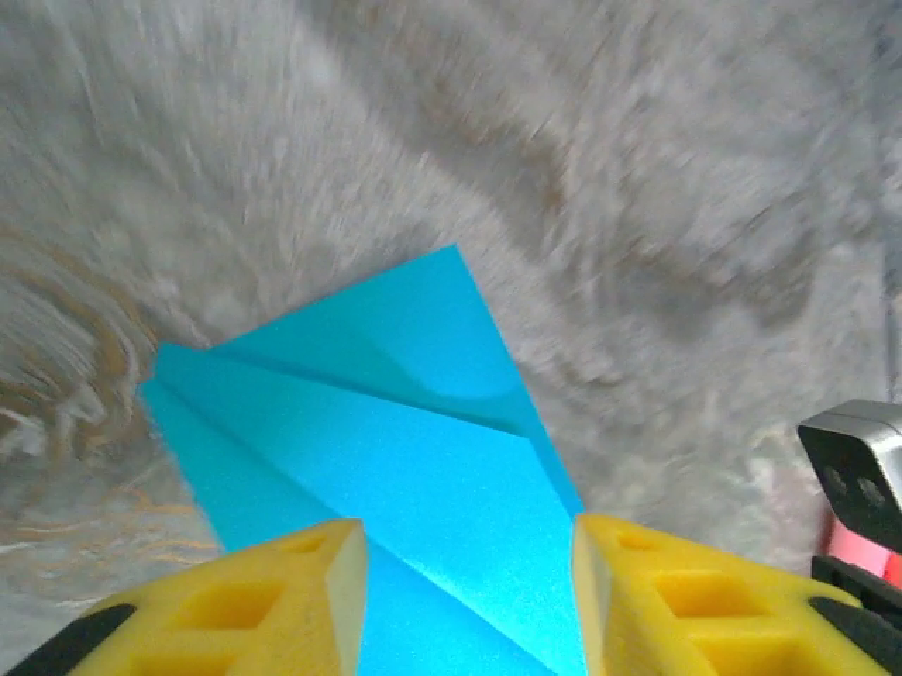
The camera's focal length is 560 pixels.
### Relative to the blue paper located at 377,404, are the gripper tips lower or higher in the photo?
lower

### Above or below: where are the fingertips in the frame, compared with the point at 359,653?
above

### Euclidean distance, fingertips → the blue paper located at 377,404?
7.8 cm

